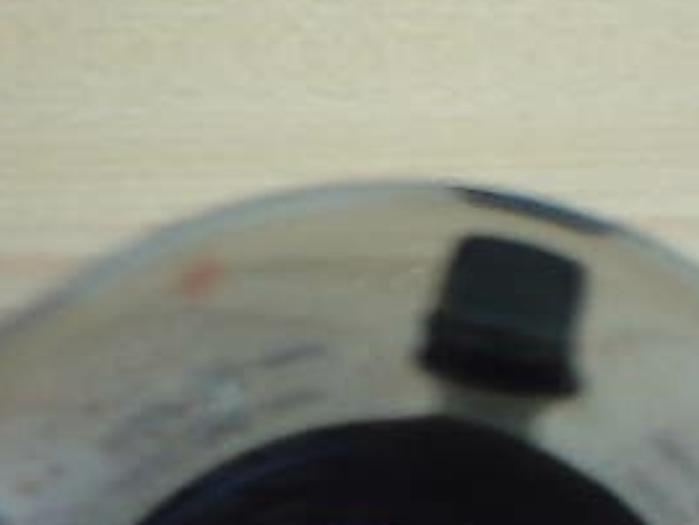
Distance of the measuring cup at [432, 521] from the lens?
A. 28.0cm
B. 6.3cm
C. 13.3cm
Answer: C
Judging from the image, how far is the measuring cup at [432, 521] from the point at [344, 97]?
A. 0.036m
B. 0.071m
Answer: B
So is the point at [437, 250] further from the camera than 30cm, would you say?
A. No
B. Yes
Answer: A
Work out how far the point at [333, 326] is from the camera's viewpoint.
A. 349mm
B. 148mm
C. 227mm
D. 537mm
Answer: B
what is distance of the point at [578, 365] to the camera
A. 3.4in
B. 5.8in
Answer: B
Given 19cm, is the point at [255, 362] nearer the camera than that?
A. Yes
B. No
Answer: A
